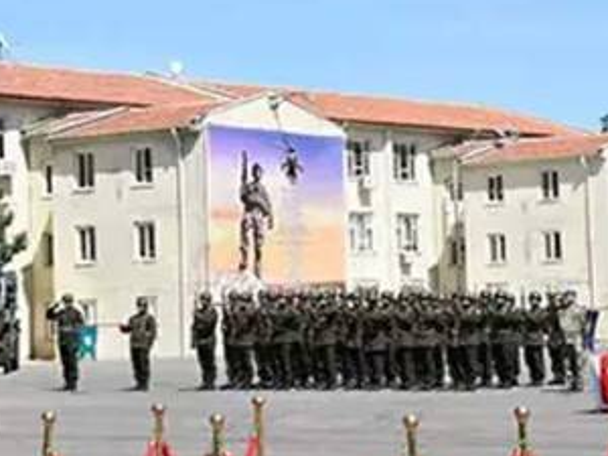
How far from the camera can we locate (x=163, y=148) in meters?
68.3

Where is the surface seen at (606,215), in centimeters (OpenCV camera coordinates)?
(1001, -40, 7589)

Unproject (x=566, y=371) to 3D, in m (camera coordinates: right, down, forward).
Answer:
(4.17, 2.29, 36.48)

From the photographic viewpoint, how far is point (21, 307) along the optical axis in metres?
69.7

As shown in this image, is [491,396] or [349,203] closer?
[491,396]

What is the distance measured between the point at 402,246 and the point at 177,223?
12.5 meters

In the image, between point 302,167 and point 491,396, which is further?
point 302,167

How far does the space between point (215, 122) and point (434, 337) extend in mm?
31806

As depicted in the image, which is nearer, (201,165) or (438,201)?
(201,165)

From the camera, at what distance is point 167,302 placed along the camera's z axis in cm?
6784

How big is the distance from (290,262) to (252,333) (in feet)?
104

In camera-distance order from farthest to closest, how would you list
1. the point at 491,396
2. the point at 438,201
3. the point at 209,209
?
1. the point at 438,201
2. the point at 209,209
3. the point at 491,396

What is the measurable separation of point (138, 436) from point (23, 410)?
26.5ft

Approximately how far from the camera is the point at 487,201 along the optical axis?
258 ft

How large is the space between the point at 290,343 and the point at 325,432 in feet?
39.6

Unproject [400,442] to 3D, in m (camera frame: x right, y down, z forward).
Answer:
(1.00, 2.23, 23.79)

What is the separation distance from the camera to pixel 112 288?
227ft

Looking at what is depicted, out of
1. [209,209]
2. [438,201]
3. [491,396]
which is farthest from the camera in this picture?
[438,201]

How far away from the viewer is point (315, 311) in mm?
37874

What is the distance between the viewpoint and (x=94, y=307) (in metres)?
69.3

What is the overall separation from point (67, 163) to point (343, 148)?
9354mm

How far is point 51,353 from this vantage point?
68594 millimetres

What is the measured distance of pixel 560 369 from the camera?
36.3m
